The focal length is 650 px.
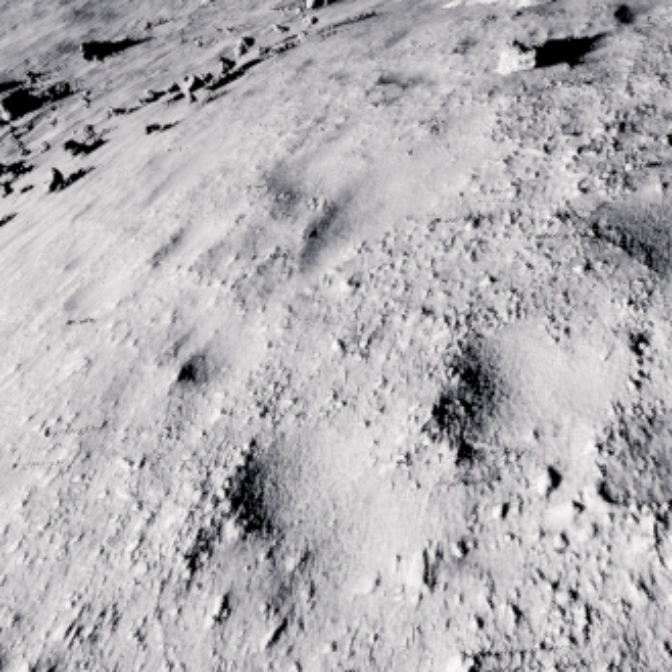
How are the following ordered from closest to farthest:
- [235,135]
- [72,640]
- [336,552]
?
[336,552] < [72,640] < [235,135]

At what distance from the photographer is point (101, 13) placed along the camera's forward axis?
64591mm

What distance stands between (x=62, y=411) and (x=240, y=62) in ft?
43.1

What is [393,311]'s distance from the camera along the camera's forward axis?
12.1ft

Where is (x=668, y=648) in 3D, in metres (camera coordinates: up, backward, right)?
(-0.83, -1.82, 0.91)

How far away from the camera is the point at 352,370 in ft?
11.4

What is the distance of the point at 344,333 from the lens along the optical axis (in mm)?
3777

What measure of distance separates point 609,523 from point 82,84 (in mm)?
41283

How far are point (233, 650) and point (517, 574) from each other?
108 centimetres

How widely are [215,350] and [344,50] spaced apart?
7.67 meters

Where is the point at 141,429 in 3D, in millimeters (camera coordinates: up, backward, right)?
(-483, -4118, -1062)

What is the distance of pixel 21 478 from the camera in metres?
4.40

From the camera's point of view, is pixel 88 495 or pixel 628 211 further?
pixel 88 495

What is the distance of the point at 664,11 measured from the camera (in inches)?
216

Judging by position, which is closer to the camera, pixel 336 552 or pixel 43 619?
pixel 336 552

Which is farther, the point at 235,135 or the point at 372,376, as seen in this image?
the point at 235,135

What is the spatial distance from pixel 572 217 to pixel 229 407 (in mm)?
2157

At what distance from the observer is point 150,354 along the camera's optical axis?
4814 millimetres

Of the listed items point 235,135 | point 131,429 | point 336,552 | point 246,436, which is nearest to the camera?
point 336,552

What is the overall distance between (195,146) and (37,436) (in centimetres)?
561

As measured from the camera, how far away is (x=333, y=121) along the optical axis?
7.07m

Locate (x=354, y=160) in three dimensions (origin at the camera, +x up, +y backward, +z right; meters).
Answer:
(1.60, -5.76, 0.17)

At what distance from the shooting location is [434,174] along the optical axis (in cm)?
474
